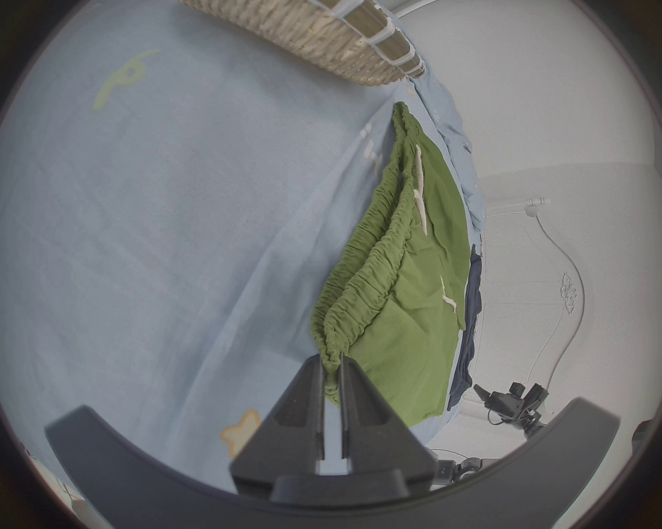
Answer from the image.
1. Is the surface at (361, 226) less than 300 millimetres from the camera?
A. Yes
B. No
A
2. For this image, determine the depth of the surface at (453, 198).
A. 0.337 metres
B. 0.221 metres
B
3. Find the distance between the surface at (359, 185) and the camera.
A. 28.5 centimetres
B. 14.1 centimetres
B
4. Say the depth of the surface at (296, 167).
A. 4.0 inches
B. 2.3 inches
A
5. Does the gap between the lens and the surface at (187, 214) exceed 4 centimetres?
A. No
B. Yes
B
